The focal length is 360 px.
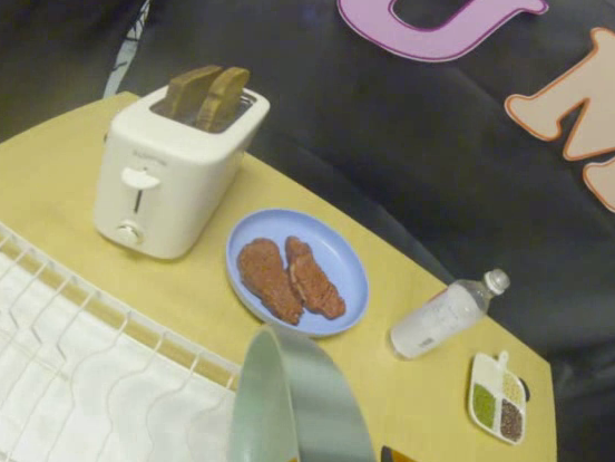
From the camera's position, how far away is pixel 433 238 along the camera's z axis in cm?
70.8

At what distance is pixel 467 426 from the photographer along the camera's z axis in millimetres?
398

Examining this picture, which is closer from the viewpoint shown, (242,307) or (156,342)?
(156,342)

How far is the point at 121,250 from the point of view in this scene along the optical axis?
38.4 centimetres

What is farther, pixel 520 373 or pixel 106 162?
pixel 520 373

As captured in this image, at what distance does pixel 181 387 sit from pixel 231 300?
0.441ft

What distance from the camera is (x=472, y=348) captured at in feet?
1.70

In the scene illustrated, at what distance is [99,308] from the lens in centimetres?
31.3

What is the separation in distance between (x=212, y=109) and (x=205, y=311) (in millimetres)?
245

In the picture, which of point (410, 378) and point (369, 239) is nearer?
point (410, 378)

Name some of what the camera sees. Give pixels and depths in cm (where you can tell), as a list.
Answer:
- white wire dish rack (27,388)
- white toaster (173,176): 31.4 cm
- blue plate (347,260): 51.0 cm
- wooden table (417,422): 37.2 cm
- grey-green plate (316,454)

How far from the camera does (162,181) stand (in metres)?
0.32

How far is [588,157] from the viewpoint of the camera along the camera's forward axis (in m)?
0.49

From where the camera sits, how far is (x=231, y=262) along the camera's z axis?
1.377ft

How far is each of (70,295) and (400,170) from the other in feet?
1.90

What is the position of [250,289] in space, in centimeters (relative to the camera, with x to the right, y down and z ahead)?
(-6.6, 7.4, 40.8)

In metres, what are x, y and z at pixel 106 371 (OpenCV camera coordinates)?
(-0.187, 0.128, 0.270)

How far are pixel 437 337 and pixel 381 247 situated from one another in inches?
9.59
